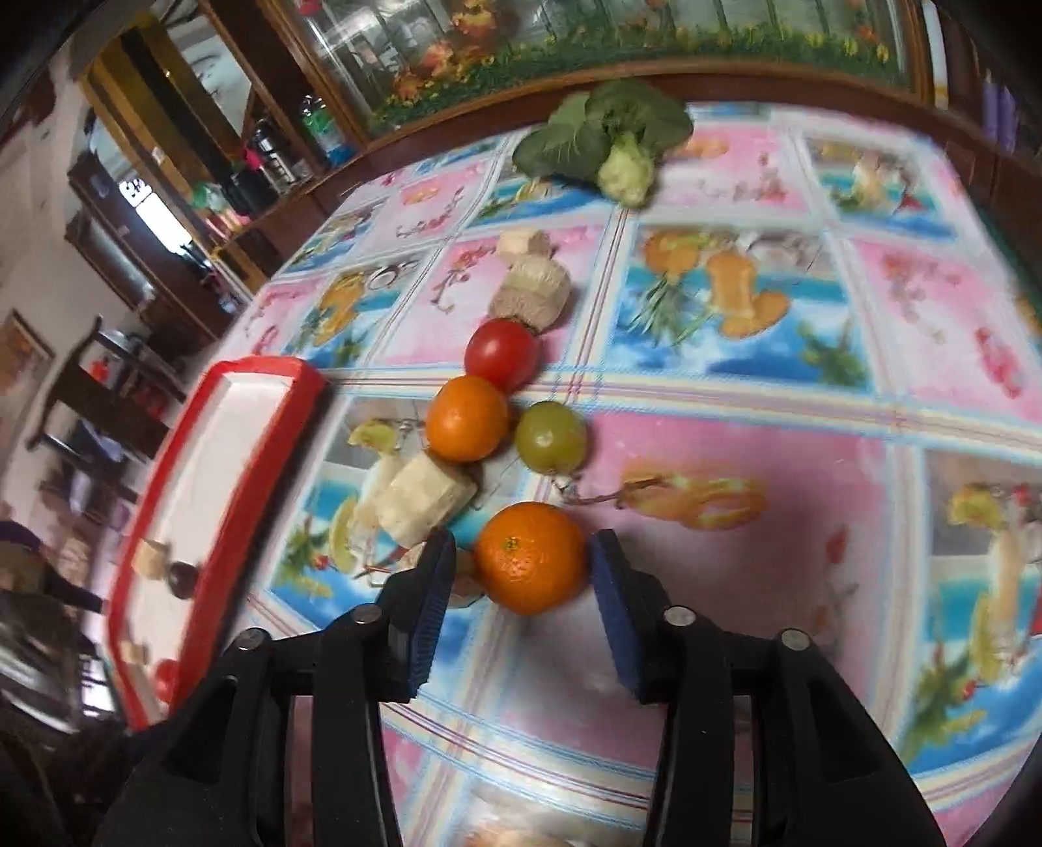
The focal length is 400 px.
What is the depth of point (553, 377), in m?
0.176
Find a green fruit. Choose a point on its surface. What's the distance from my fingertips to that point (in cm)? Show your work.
Where the fingertips would meet: pixel (521, 545), depth ≈ 12.9 cm
Green fruit: pixel (551, 437), depth ≈ 13.5 cm
Ahead = object depth - fingertip depth = 13.5 - 12.9 = 0.6 cm
Right of the fingertips ≈ 1.0 cm
Down from the fingertips ≈ -3.6 cm
Straight-line distance = sqrt(ahead^2 + right^2 + down^2) = sqrt(0.6^2 + 1.0^2 + (-3.6)^2) = 3.8 cm
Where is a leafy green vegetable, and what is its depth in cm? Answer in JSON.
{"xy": [601, 141], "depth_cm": 20.6}
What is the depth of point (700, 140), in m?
0.243
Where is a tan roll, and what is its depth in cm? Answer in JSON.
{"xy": [531, 294], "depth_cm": 17.0}
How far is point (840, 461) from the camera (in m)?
0.110
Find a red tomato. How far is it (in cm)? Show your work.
Position in the image: (502, 356)
Opposite edges: (471, 337), (537, 371)
Apparent size = sqrt((537 - 471)^2 + (371 - 337)^2) = 74 px
True size ≈ 3.2 cm
Depth = focal length * true size / apparent size = 400 * 3.2 / 74 = 17.3 cm
